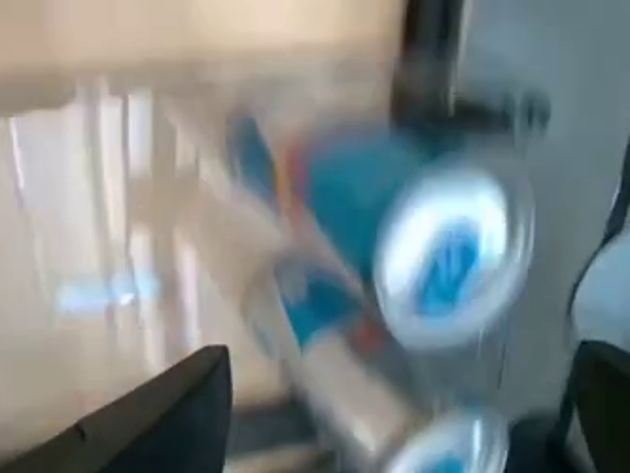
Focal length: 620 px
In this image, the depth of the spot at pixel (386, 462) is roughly 18.7 centimetres.
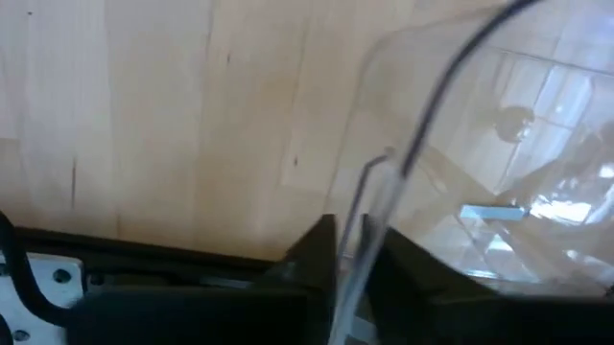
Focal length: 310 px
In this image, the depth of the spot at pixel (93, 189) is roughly 18.0 centimetres.
